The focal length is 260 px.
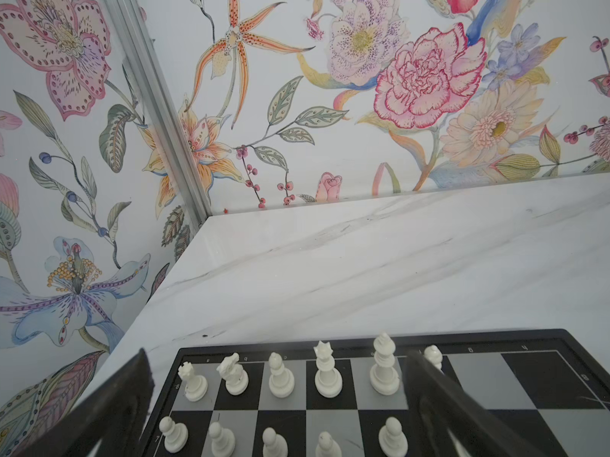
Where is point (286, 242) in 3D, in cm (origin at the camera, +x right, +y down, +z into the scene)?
(-3.0, 2.0, 39.6)

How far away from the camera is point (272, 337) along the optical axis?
10.34 inches

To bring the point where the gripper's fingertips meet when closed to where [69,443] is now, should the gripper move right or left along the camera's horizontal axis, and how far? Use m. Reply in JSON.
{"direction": "left", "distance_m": 0.043}

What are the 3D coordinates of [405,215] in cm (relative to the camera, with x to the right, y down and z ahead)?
(14.9, -1.9, 40.8)

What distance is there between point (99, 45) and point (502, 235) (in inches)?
23.30

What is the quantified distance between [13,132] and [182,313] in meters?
0.254

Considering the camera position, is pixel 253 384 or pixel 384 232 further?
pixel 384 232

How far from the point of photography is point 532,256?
306mm

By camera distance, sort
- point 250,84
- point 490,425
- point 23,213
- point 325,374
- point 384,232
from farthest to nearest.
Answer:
1. point 250,84
2. point 384,232
3. point 23,213
4. point 325,374
5. point 490,425

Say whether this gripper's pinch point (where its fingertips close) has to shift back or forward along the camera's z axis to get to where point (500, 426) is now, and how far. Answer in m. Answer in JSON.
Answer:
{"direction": "back", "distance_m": 0.026}

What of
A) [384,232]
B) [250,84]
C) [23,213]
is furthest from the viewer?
[250,84]

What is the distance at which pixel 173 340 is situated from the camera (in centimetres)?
27.5

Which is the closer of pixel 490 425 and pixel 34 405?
pixel 490 425

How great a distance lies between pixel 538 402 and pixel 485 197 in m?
0.295

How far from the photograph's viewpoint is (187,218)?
0.522 metres

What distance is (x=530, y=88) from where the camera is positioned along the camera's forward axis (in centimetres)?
42.2

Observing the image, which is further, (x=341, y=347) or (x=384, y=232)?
(x=384, y=232)

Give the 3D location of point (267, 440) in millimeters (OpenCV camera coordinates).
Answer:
(-26, 132, 173)

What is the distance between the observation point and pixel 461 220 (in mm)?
378

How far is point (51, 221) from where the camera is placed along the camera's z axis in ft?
0.871

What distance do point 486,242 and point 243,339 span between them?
0.304m

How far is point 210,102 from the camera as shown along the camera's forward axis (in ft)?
1.454

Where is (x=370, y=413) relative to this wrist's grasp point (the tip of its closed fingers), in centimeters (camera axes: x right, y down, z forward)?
(5.9, 8.0, 10.6)

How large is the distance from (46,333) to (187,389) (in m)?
0.190

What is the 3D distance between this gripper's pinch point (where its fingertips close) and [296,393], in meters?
0.147

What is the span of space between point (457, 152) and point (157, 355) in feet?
1.729

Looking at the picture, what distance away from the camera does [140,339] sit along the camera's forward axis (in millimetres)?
281
